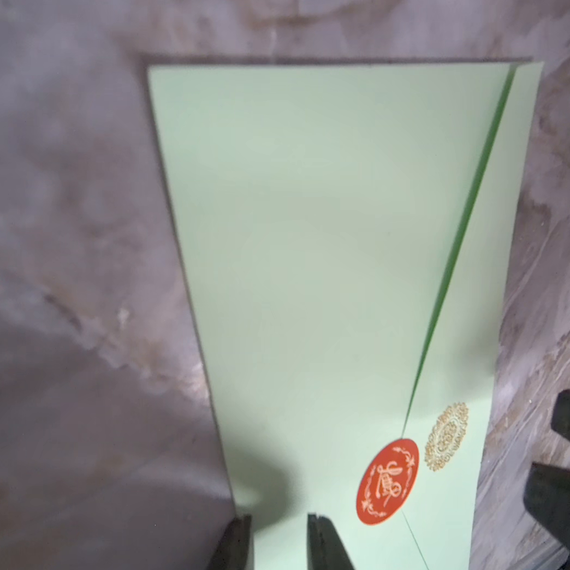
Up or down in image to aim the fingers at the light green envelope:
up
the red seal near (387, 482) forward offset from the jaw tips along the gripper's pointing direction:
2.6 cm
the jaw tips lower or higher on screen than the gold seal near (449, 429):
lower
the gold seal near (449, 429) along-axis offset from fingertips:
4.4 cm
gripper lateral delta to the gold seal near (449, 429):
right 6.3 cm
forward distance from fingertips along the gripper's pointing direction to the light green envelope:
2.2 cm
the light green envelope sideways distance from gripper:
right 1.0 cm
